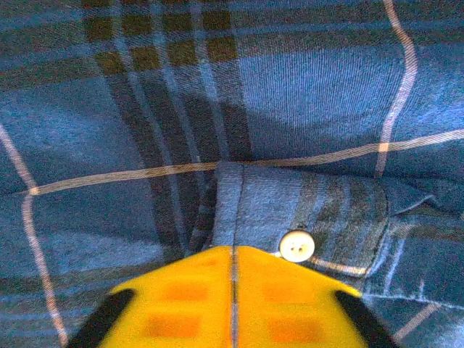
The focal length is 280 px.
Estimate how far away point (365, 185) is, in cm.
9.5
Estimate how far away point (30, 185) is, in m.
0.105
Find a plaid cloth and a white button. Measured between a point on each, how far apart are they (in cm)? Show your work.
Plaid cloth: at (127, 96), depth ≈ 8.7 cm
White button: at (297, 243), depth ≈ 9.9 cm
Difference across the image ≈ 7.3 cm
Depth difference = 9.9 - 8.7 = 1.2 cm
Total distance = sqrt(difference across the image^2 + depth difference^2) = sqrt(7.3^2 + 1.2^2) = 7.4 cm
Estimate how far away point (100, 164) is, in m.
0.102
